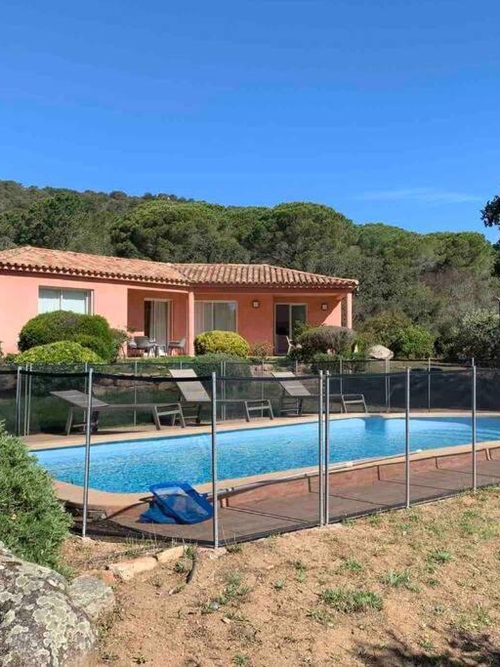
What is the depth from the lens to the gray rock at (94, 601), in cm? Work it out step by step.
Edge pixels: (74, 578), (111, 612)
Real span parallel to the image plane ≈ 28.5 cm
Span in pixels = √((111 − 74)² + (612 − 578)²) = 50 px
Focal length ≈ 710 px
Distance from the camera = focal length × real span / span in pixels = 710 × 28.5 / 50 = 404.7 cm
